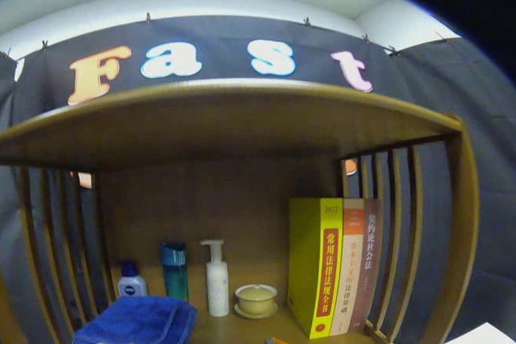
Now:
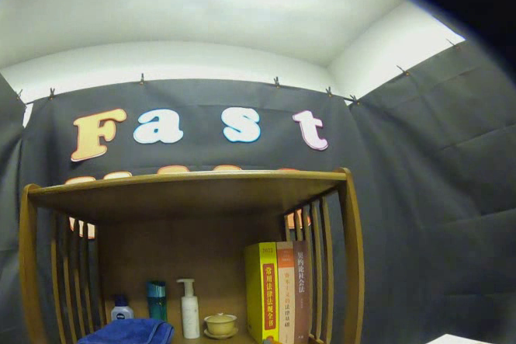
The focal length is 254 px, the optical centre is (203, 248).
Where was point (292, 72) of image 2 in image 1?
[323, 18]
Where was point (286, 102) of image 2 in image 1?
[321, 41]
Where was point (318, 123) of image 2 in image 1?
[360, 66]
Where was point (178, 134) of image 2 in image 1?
[196, 66]
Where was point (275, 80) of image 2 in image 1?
[305, 20]
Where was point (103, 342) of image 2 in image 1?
[105, 338]
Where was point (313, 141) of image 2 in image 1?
[356, 82]
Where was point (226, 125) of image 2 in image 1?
[254, 57]
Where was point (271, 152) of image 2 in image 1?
hidden
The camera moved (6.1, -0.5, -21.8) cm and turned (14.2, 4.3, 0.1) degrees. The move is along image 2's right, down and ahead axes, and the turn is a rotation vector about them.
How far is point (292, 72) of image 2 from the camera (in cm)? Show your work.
Same point in image 1: (323, 18)
Lens distortion: too large to triangulate
Depth ≈ 163.9 cm
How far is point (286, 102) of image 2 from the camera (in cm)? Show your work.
Same point in image 1: (321, 41)
Lens distortion: too large to triangulate
Depth ≈ 145.9 cm
